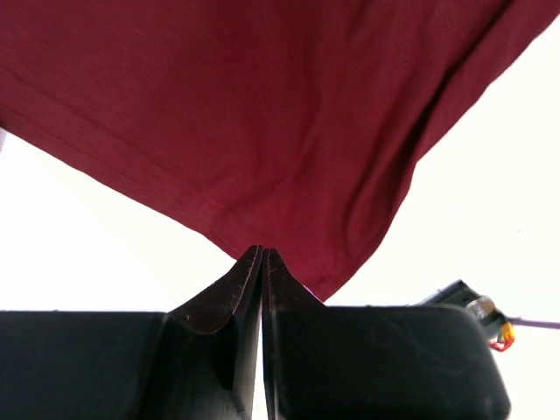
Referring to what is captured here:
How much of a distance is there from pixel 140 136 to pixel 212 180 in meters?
0.049

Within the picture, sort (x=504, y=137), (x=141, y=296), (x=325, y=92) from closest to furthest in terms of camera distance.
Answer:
(x=325, y=92)
(x=504, y=137)
(x=141, y=296)

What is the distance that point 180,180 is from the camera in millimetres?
216

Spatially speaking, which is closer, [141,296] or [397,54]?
[397,54]

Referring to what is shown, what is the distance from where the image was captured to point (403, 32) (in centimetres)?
17.7

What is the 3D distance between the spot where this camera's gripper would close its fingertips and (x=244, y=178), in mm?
83

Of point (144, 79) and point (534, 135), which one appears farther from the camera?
point (534, 135)

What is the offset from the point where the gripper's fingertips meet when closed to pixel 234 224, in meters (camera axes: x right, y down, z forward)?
(-0.024, -0.011, 0.092)

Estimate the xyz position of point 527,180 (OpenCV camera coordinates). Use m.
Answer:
(0.177, -0.025, 0.240)

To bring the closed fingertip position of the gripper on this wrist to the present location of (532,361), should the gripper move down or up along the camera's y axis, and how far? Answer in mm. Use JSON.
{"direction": "down", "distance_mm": 151}

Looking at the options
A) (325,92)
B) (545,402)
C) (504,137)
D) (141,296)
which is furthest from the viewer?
(545,402)

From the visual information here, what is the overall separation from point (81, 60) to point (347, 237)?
19.7cm

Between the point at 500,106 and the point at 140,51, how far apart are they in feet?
0.685

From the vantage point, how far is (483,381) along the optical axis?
30mm

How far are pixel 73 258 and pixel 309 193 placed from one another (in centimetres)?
17.7

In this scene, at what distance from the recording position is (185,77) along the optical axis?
0.589 ft

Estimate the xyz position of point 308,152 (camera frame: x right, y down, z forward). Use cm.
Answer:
(2.0, -3.9, 21.4)

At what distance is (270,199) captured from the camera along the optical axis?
23.2 cm

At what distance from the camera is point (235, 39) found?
0.563 ft

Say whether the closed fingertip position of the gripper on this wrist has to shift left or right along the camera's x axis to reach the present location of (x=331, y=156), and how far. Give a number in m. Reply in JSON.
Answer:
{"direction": "right", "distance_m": 0.040}

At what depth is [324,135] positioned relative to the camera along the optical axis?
207 millimetres

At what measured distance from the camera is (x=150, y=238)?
242 millimetres

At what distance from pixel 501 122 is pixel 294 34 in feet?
0.464

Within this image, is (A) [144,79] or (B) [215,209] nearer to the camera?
(A) [144,79]

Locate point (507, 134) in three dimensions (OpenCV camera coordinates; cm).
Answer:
(14.8, -5.2, 21.7)

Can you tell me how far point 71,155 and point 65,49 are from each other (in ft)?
0.191

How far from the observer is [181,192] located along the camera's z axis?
221 mm
